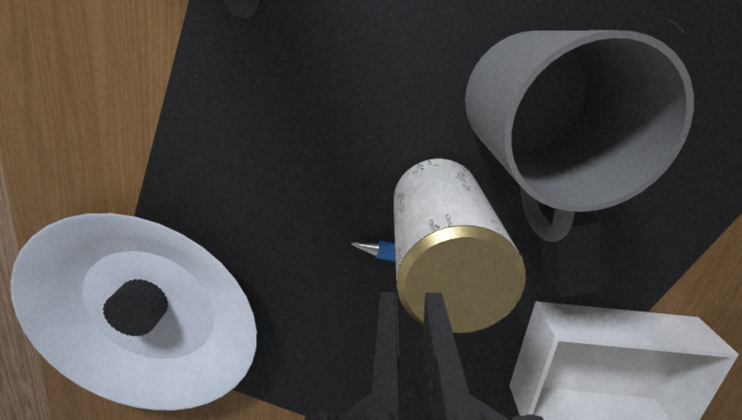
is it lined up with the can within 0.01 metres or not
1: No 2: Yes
1
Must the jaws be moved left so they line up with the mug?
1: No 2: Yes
1
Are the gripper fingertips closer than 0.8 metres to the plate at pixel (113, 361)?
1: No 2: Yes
2
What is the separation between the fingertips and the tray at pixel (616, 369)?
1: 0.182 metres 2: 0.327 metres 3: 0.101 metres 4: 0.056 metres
2
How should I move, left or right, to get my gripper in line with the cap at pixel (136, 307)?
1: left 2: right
1
